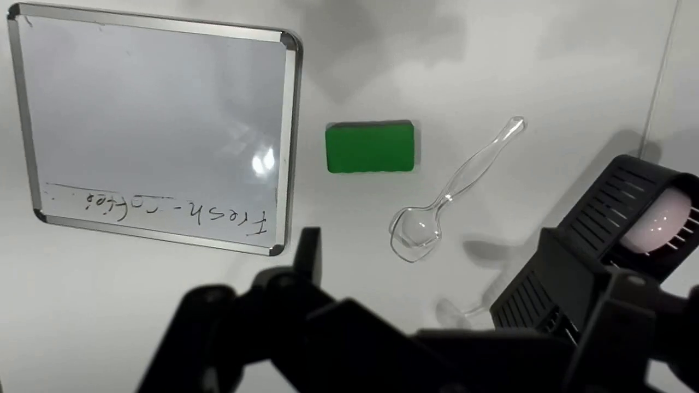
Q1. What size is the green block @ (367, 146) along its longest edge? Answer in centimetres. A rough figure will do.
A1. 10 centimetres

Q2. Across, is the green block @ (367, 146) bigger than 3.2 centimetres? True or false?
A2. true

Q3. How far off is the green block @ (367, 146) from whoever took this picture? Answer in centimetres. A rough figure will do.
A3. 47 centimetres

